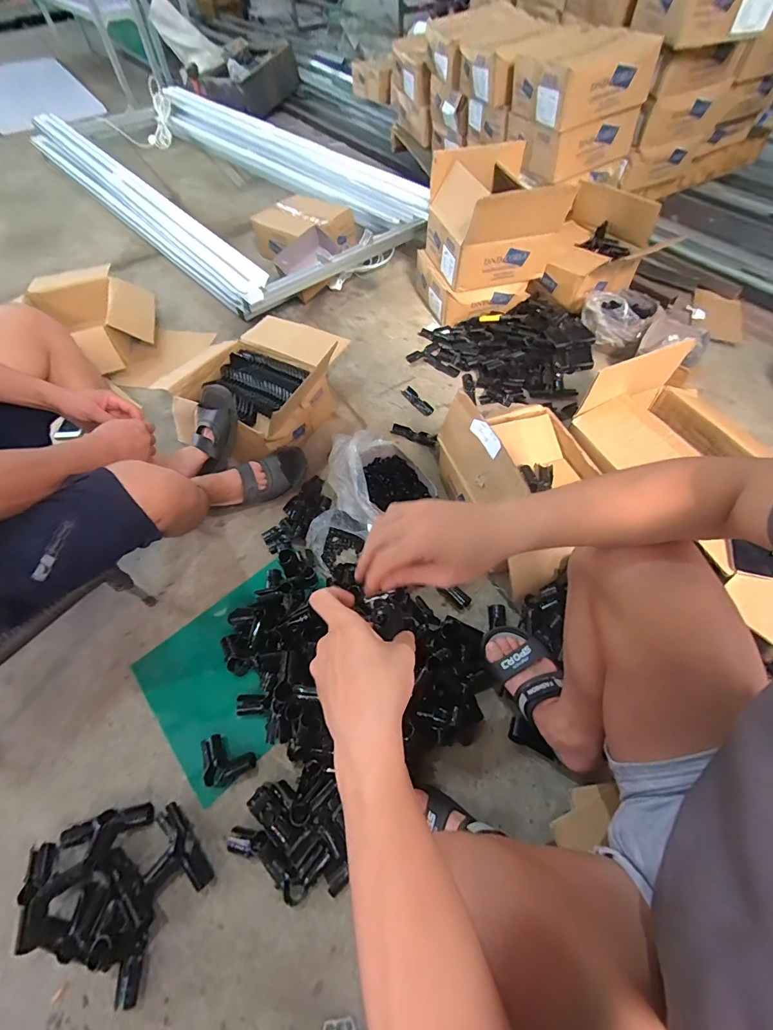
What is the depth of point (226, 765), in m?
0.707
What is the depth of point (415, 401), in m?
1.207
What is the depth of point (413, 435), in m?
1.124
